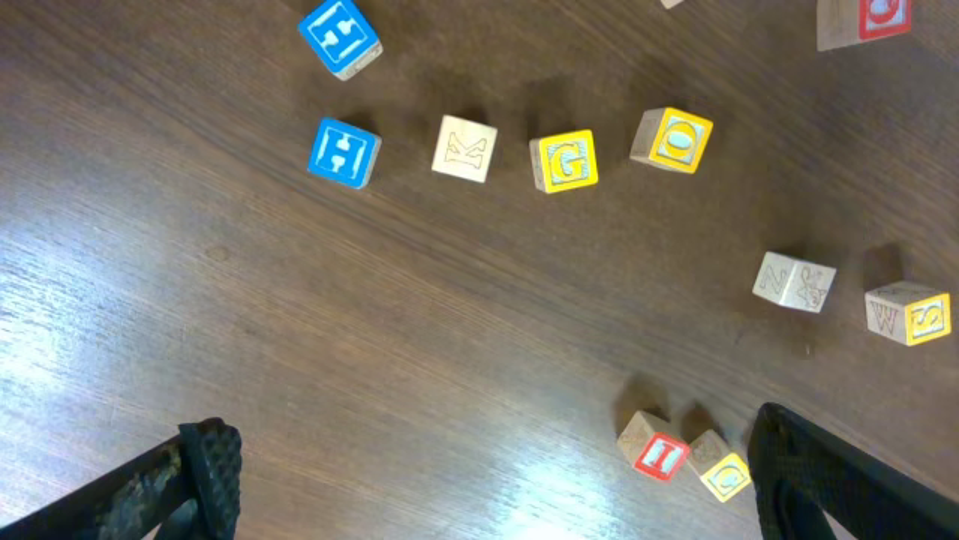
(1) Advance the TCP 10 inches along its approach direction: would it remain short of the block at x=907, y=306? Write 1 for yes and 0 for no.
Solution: 0
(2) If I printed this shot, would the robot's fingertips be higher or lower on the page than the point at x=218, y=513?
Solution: The robot's fingertips are higher in the shot.
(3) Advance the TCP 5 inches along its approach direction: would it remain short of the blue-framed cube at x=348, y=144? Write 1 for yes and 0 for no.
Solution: 1
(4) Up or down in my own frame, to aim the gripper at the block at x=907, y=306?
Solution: Move down.
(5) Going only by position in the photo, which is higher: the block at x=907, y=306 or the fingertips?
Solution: The block at x=907, y=306 is higher in the photo.
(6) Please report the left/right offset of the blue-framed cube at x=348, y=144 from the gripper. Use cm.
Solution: 7.1 centimetres to the left, approximately.
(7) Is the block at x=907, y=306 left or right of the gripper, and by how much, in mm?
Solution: Approximately 278 millimetres to the right.
